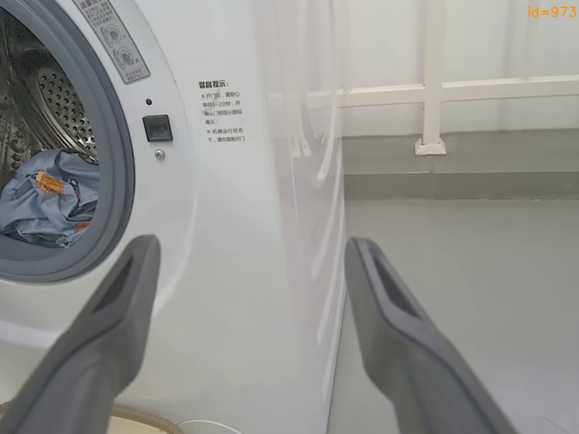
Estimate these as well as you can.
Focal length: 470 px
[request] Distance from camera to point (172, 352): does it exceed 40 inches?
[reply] No.
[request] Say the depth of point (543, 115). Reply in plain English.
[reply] About 50.6 inches.
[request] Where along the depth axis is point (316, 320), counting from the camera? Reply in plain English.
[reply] Somewhere near 20.7 inches.
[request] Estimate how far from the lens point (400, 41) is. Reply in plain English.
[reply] Roughly 47.4 inches.
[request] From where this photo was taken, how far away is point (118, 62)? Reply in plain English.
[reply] The camera is 13.8 inches from point (118, 62).
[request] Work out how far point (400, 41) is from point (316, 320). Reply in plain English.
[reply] ~35.9 inches
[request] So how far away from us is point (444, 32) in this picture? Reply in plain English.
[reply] Roughly 45.1 inches from the viewpoint.
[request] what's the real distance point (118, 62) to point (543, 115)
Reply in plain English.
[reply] Best guess: 48.5 inches.
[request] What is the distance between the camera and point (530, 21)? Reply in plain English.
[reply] 44.7 inches from the camera.
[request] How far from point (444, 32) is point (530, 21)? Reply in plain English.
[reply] 7.6 inches or so.
